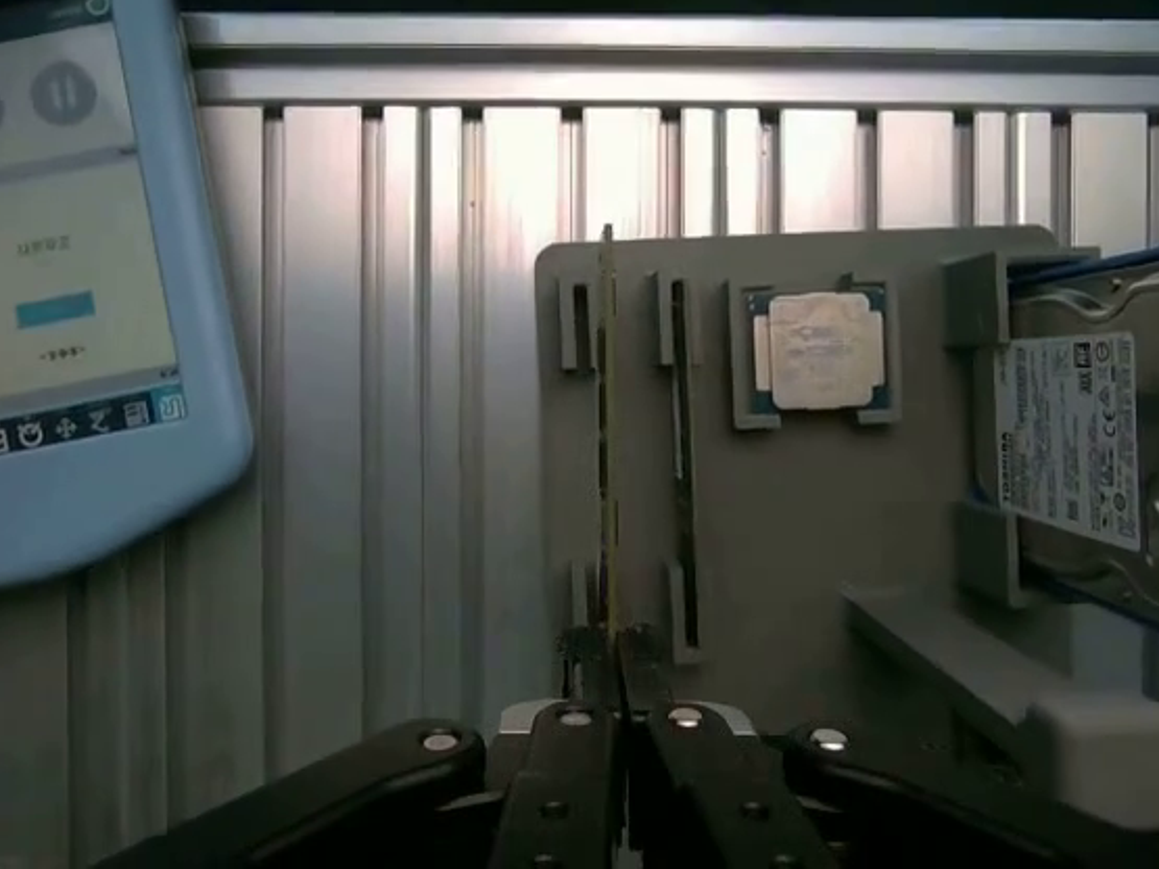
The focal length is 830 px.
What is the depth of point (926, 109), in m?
0.33
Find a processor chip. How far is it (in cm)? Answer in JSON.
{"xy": [821, 351], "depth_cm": 30.8}
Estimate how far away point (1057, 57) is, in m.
0.33
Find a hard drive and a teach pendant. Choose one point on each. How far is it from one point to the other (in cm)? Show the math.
Hard drive: pixel (1112, 431), depth ≈ 23.6 cm
Teach pendant: pixel (26, 264), depth ≈ 29.6 cm
Difference across the image ≈ 35.9 cm
Depth difference = 29.6 - 23.6 = 6.0 cm
Total distance = √(difference across the image² + depth difference²) = √(35.9² + 6.0²) = 36.4 cm
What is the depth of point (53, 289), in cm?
29.5
